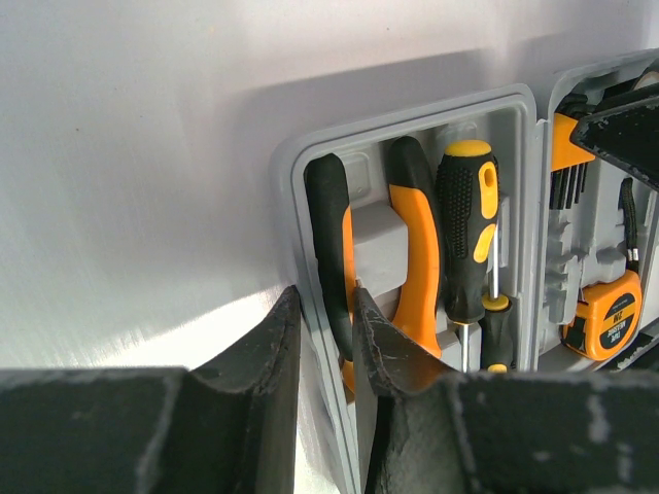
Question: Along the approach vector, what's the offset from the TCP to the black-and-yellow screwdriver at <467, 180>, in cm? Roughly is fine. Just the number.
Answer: 3

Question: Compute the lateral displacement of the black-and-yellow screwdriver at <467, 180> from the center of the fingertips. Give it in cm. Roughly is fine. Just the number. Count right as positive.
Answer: 5

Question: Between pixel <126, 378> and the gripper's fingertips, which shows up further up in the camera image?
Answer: the gripper's fingertips

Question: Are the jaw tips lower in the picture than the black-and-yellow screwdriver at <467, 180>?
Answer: yes

